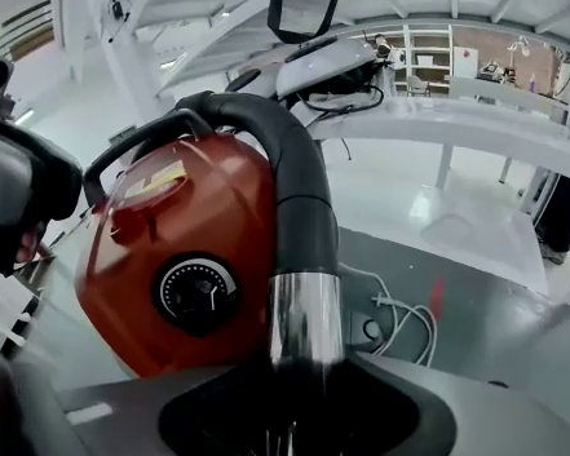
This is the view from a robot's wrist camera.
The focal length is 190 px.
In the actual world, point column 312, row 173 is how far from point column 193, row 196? 7.0 centimeters
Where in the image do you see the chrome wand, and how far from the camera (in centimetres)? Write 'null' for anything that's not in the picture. column 305, row 319, 7.8 centimeters
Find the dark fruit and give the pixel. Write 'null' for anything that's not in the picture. null
